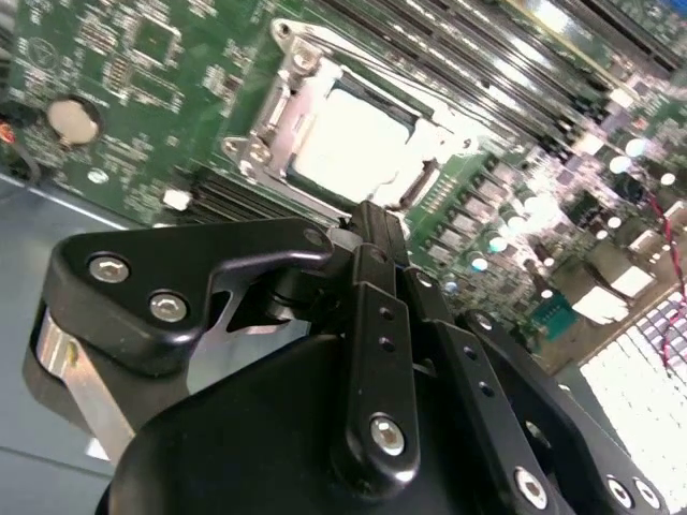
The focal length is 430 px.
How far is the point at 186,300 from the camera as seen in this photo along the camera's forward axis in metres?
0.074

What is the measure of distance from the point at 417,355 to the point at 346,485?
45 millimetres

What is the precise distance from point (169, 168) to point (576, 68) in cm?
18.8

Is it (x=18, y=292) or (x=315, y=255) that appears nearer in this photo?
(x=315, y=255)

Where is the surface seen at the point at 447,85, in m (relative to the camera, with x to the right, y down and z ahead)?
(0.045, -0.073, 0.182)

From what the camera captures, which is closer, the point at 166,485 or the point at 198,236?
the point at 166,485

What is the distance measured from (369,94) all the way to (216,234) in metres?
0.116

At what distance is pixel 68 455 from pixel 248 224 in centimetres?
9.9

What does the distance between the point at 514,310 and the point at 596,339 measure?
45mm

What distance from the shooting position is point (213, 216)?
21.5 centimetres

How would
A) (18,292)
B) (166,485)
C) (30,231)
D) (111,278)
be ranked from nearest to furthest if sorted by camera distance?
1. (166,485)
2. (111,278)
3. (18,292)
4. (30,231)

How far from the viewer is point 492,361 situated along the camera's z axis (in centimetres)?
10.5

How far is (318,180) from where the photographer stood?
0.654ft

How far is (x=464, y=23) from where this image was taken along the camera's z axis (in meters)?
0.168

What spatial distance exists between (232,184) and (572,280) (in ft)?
0.601

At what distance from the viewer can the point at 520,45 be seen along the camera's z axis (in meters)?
0.173

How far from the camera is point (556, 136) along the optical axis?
189 millimetres

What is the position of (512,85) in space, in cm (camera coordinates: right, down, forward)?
(7.3, -7.3, 18.2)

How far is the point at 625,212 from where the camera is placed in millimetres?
217

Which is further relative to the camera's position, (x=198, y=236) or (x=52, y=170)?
(x=52, y=170)

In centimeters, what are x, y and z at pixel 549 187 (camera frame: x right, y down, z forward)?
(10.3, -3.4, 21.0)

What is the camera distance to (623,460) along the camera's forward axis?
0.084 metres

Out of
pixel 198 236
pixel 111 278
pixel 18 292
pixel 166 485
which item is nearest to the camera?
pixel 166 485
